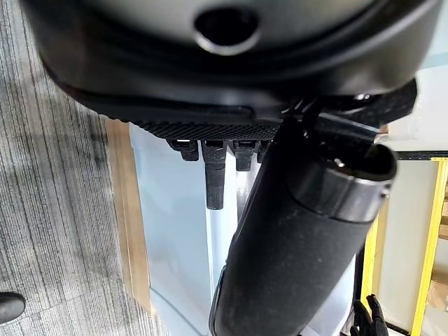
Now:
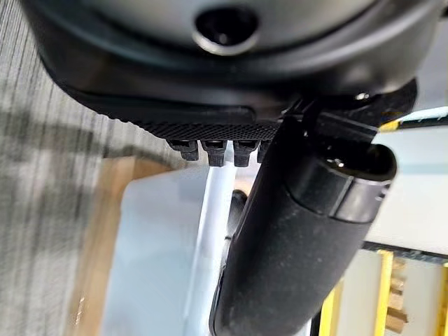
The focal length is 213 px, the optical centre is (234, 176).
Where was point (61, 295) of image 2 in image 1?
[111, 239]
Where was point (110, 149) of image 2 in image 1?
hidden
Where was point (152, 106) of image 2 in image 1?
on the gripper
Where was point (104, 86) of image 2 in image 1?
on the gripper
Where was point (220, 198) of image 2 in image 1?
hidden
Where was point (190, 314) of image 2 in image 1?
[213, 225]
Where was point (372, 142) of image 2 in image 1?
on the gripper
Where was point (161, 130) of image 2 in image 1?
on the gripper
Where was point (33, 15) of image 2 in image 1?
on the gripper
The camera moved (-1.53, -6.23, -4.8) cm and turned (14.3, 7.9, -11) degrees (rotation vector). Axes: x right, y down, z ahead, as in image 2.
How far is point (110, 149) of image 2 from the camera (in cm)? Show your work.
Same point in image 1: hidden, so can't triangulate
Depth: about 55.8 cm
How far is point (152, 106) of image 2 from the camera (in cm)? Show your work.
Same point in image 1: it moves with the camera, so can't triangulate
Depth: about 6.5 cm
